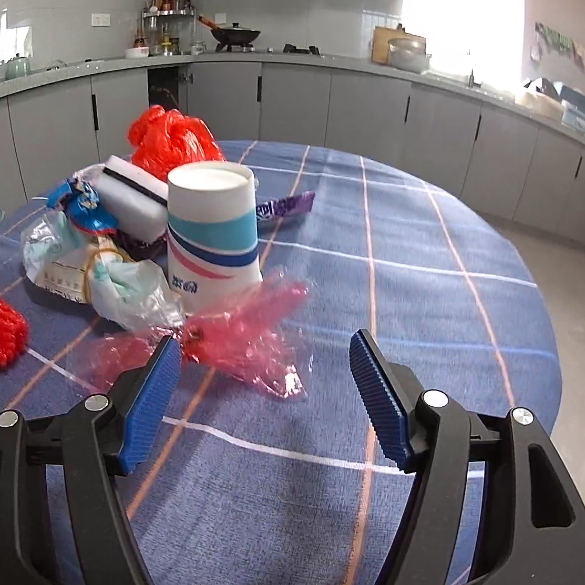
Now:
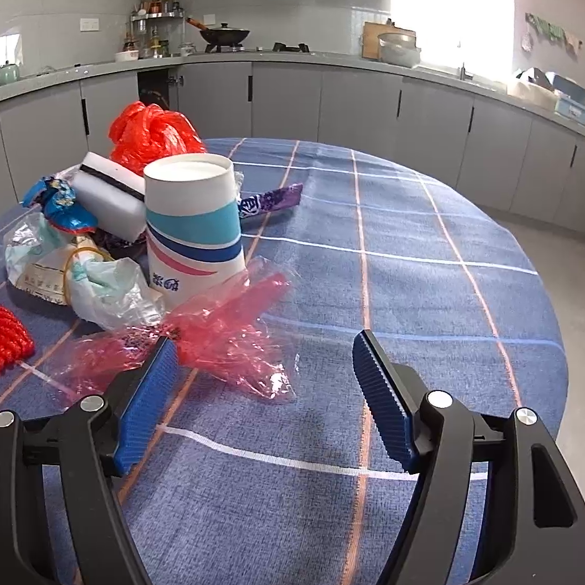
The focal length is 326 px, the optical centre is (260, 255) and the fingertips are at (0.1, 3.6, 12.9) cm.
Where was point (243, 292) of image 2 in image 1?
[264, 299]
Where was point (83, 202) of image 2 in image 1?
[105, 204]
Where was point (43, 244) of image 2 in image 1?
[63, 243]
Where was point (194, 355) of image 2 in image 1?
[215, 355]
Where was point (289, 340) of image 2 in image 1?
[303, 343]
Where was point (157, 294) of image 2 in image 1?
[176, 295]
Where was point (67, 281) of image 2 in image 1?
[88, 281]
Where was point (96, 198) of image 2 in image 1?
[118, 201]
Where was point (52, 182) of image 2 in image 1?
[76, 184]
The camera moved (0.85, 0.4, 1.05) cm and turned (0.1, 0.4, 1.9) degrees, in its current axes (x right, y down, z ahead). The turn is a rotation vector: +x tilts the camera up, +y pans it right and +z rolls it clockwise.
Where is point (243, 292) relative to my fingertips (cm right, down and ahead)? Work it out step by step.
Same point in image 1: (264, 299)
Lens distortion: small
Corrected for the turn = (264, 299) rotated by (-0.1, -0.4, -1.9) degrees = (263, 299)
Parallax in x = 263 - 243 = 20 px
Pixels from centre = 263 - 260 = 3 px
Depth = (focal length * move right - pixels from centre * move ahead) / parallax = (326 * 0.85 - 3 * 1.05) / 20 = (277.1 - 3.15) / 20 = 273.95 / 20 = 13.7 cm
Right of the camera = (x - centre x) * depth / focal length = (243 - 260) * 13.7 / 326 = -0.7 cm
Down from the camera = (y - centre y) * depth / focal length = (292 - 255) * 13.7 / 326 = 1.6 cm
Offset = (right, down, depth) - fingertips = (-0.7, 1.6, 13.7) - (0.1, 3.6, 12.9) = (-0.8, -2.0, 0.8) cm
Between the fingers? no
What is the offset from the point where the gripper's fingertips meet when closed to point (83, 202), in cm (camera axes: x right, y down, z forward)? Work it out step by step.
Same point in image 1: (105, 204)
Lens distortion: too large to triangulate
Estimated depth: about 18.2 cm
Right of the camera: about -11.2 cm
Down from the camera: about -3.4 cm
Offset = (right, down, depth) - fingertips = (-11.2, -3.4, 18.2) - (0.1, 3.6, 12.9) = (-11.3, -7.0, 5.3) cm
Between the fingers? no
